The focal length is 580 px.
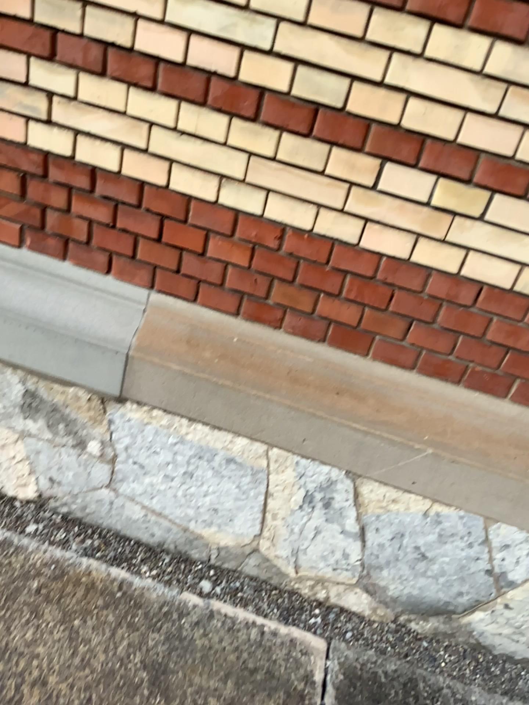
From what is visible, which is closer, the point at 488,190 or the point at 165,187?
the point at 488,190

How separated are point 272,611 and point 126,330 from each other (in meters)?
0.98

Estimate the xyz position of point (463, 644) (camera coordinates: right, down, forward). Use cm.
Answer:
(63, 94, 182)

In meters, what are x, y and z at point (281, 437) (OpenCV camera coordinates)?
(0.05, 0.26, 1.61)

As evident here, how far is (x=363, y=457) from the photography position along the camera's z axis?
159 cm

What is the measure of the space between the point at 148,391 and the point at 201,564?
0.65m

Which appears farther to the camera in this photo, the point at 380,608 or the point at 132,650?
the point at 380,608

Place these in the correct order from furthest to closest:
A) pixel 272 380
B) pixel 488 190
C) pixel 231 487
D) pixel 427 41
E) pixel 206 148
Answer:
pixel 231 487, pixel 272 380, pixel 206 148, pixel 488 190, pixel 427 41

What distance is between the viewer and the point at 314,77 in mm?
1276

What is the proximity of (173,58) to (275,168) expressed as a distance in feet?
1.10

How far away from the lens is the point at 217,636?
169cm

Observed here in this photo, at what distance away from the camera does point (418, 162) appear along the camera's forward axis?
1312 mm

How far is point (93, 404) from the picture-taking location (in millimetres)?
1716

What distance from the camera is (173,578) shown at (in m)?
1.82

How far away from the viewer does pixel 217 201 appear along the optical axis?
4.76ft

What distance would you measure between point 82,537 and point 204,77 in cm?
142

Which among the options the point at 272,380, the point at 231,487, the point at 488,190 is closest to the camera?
the point at 488,190

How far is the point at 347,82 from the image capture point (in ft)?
4.16

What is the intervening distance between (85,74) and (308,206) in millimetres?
614

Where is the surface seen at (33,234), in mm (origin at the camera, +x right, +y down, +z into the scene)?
(-640, -308, 1608)

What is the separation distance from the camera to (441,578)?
174 cm

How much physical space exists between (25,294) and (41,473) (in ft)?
2.01
